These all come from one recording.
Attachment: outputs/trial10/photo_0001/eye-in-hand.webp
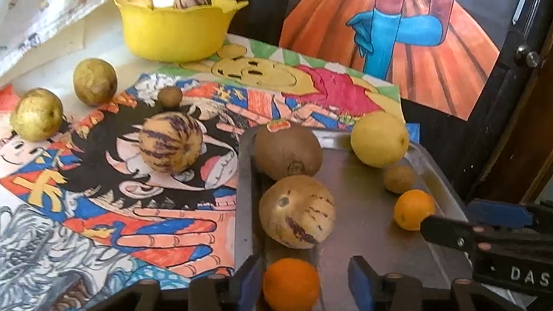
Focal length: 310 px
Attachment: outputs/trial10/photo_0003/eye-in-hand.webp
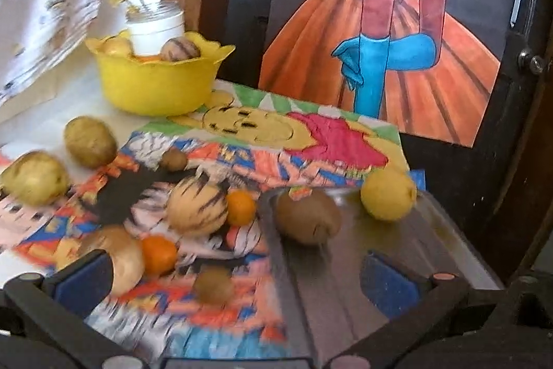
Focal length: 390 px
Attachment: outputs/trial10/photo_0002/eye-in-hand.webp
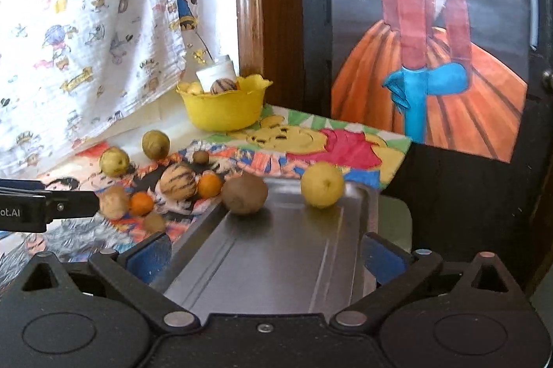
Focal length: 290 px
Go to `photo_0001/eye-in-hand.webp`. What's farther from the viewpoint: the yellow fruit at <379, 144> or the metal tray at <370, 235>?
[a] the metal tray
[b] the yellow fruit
b
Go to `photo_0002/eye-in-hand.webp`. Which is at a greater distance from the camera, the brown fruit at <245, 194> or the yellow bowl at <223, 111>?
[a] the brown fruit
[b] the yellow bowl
b
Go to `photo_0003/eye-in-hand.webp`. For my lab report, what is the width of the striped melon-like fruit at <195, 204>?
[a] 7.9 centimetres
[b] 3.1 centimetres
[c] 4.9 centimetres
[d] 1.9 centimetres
c
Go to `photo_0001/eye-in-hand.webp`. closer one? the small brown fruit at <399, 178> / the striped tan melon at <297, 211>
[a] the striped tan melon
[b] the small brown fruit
a
